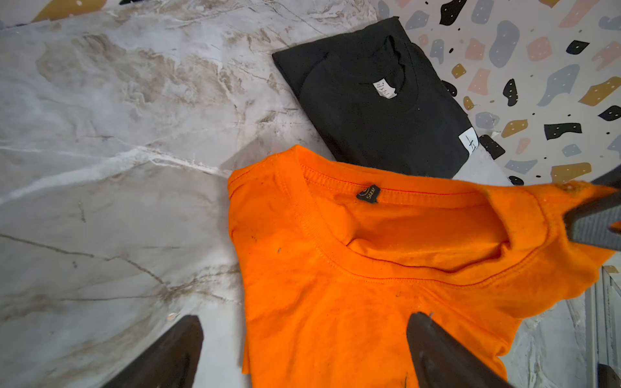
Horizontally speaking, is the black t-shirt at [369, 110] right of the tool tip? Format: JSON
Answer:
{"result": true}
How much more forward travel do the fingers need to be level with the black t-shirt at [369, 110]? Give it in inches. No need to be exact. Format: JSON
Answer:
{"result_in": 8}
